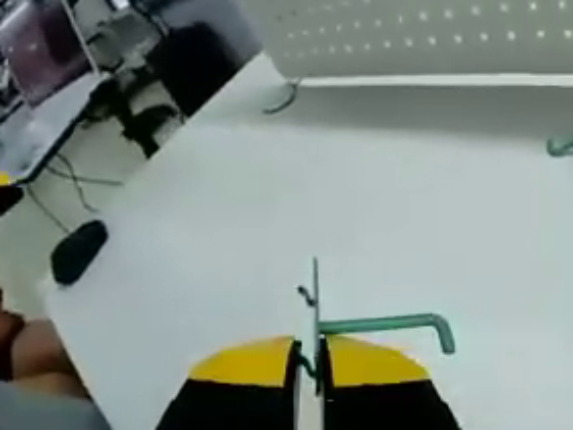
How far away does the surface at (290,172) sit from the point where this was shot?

~41.8cm

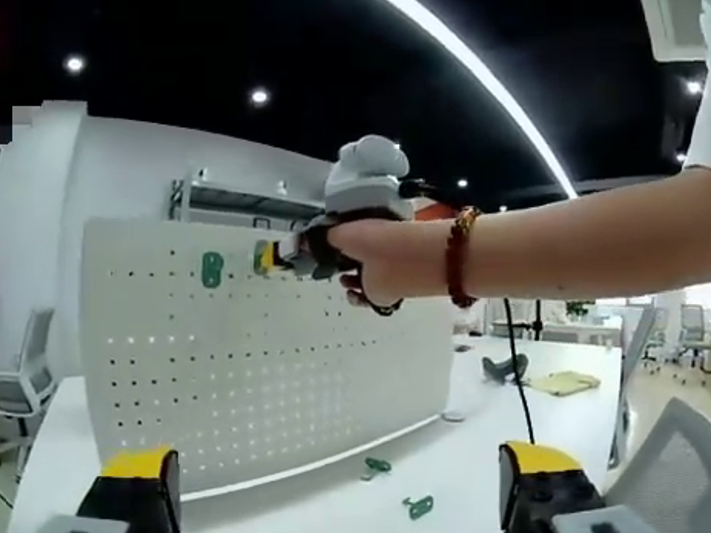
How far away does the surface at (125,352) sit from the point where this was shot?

~29.3cm

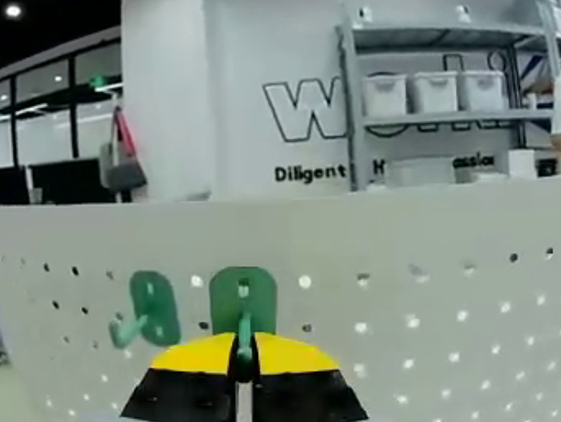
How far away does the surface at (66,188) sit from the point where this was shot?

~299.2cm

